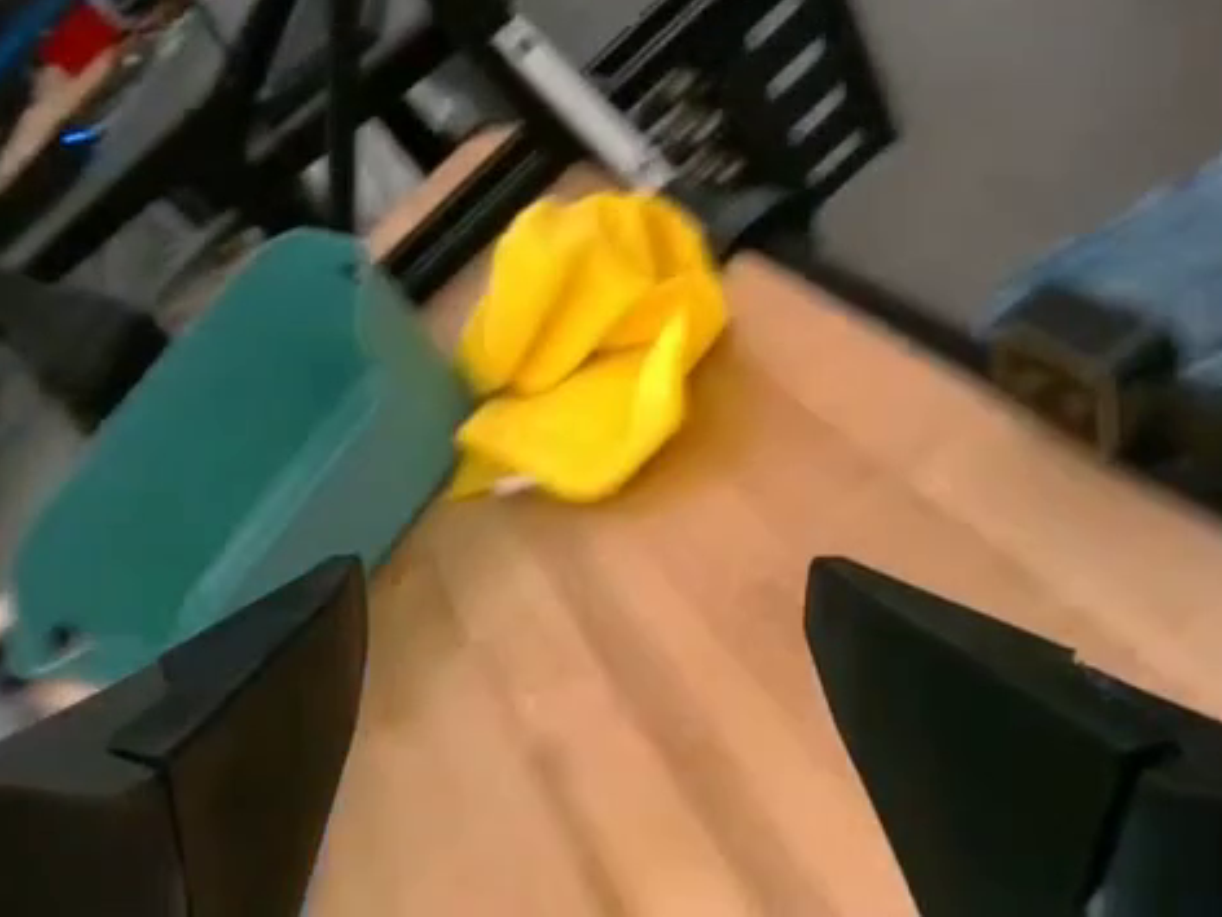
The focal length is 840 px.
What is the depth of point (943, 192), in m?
1.543
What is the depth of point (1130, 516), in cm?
26.9
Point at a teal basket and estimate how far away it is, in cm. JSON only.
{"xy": [265, 464], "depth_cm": 59.3}
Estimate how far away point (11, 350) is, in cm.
56.4
